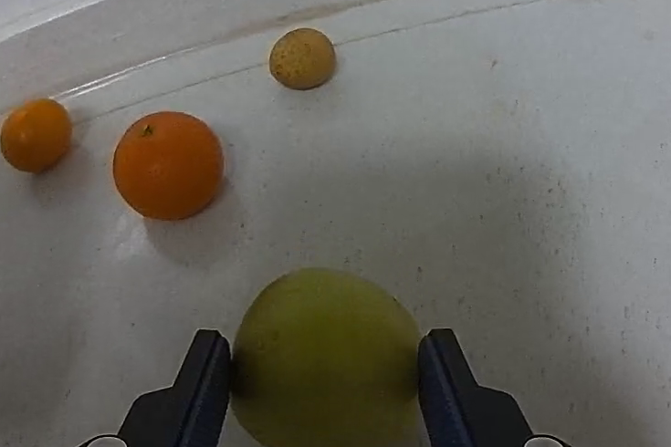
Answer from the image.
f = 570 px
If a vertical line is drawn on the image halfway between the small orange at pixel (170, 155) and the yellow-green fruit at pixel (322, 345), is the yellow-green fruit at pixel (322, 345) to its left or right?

Right.

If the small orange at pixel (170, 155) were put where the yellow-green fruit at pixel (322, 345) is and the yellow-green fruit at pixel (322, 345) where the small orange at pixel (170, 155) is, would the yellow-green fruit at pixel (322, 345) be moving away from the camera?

Yes.

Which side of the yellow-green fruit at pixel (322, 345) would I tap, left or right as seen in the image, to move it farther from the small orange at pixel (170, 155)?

Left.

